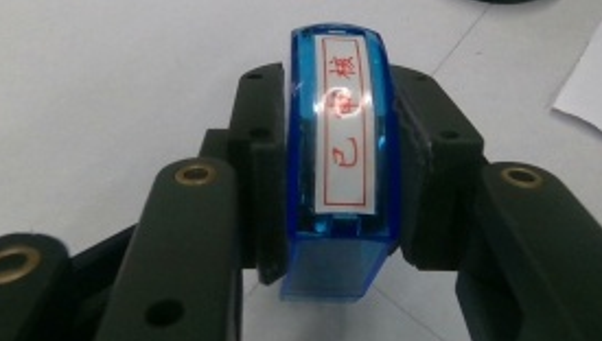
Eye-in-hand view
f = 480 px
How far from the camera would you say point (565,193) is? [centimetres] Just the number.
7.5
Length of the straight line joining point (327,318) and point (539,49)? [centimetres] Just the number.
12.6
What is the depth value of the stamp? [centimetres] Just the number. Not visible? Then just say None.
8.9
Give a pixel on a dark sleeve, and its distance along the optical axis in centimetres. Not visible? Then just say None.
None
